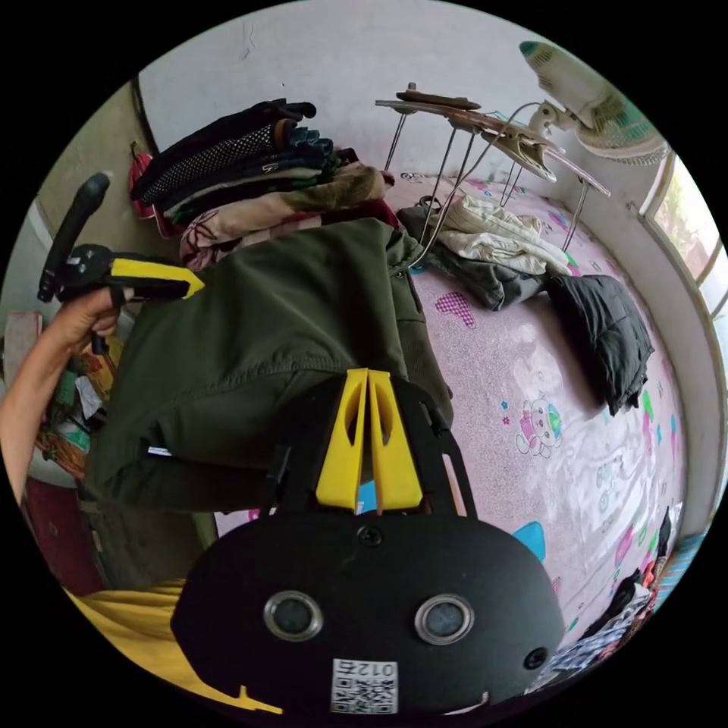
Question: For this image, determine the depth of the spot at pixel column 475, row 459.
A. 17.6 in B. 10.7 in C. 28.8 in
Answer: B.

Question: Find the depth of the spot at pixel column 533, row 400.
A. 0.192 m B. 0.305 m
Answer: B.

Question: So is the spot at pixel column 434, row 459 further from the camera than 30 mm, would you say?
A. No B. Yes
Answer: B.

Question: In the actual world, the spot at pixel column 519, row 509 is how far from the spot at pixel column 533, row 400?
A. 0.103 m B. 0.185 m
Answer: B.

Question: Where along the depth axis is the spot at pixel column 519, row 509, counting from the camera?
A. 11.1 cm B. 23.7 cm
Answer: B.

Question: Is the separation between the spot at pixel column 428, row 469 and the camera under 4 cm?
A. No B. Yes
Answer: A.

